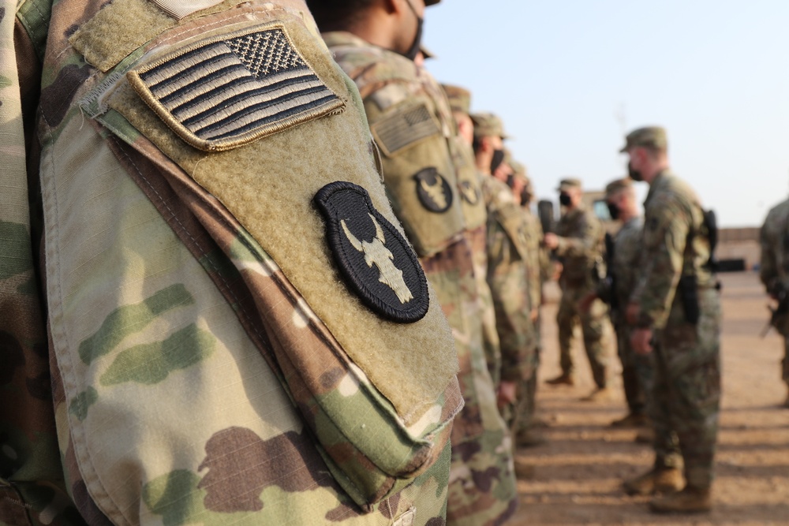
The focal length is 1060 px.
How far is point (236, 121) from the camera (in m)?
2.238
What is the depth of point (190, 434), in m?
2.178
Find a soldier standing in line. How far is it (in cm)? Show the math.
Pixel: (675, 329)
Edges: (663, 130), (688, 512)
Size in pixels = √((688 − 663)² + (512 − 130)²) = 383 px
Actual size ≈ 173.3 cm
Distance = focal length × actual size / size in pixels = 1060 × 173.3 / 383 = 479.6 cm
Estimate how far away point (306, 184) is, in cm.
223.7
